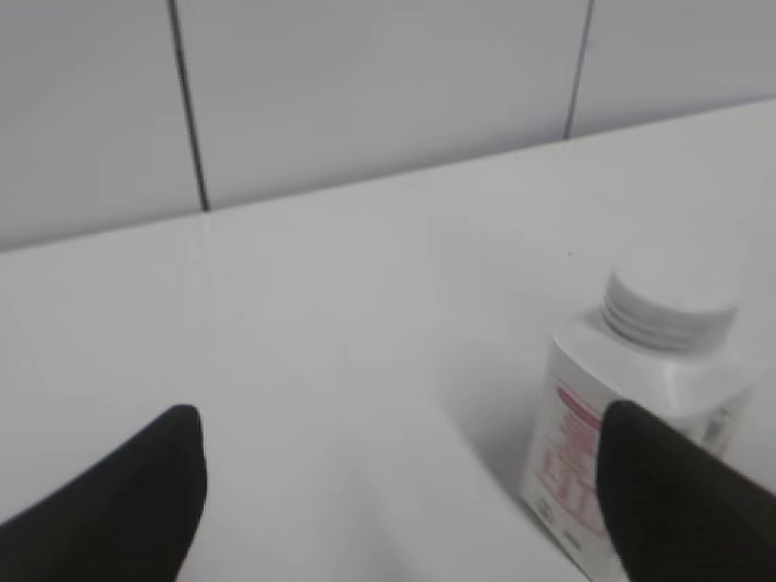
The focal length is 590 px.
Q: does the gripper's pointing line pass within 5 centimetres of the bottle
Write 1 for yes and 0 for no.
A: 0
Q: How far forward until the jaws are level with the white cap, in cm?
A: 9.5 centimetres
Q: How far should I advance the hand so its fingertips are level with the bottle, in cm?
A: 9.5 centimetres
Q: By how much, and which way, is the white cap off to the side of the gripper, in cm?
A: 9.6 centimetres right
